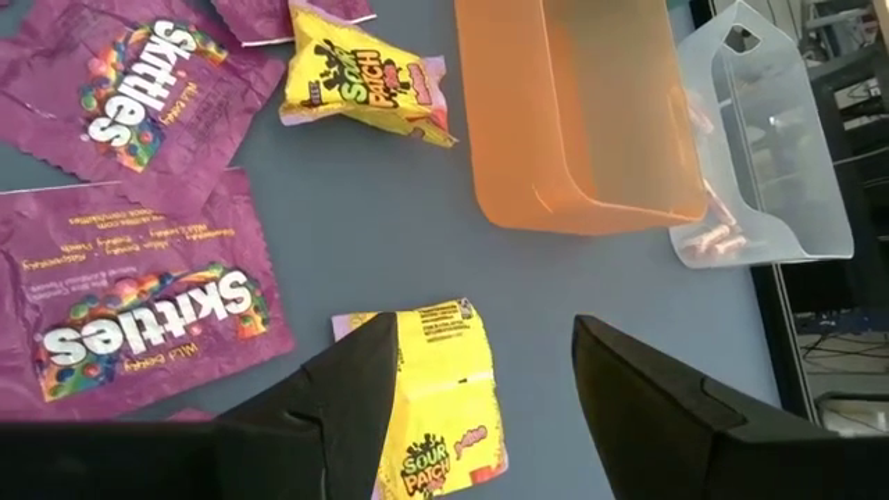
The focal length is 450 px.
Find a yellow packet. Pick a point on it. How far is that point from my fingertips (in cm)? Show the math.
Where the fingertips would meet: at (491, 329), depth: about 10.9 cm
Yellow packet: at (356, 77), depth: about 18.6 cm
Forward = object depth - fingertip depth = 18.6 - 10.9 = 7.7 cm
Right of the fingertips: about -4.8 cm
Down from the fingertips: about -9.1 cm
Total distance = sqrt(forward^2 + right^2 + down^2) = sqrt(7.7^2 + (-4.8)^2 + (-9.1)^2) = 12.9 cm
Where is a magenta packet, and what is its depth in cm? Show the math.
Position in the image: (140, 306)
Edge pixels: (128, 200), (149, 403)
Size in pixels = sqrt((149 - 128)^2 + (403 - 200)^2) = 204 px
Physical size: about 6.7 cm
Distance from the camera = focal length * physical size / size in pixels = 450 * 6.7 / 204 = 14.8 cm
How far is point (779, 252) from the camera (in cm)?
30.2
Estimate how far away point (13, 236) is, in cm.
13.1
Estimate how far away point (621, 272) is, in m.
0.312
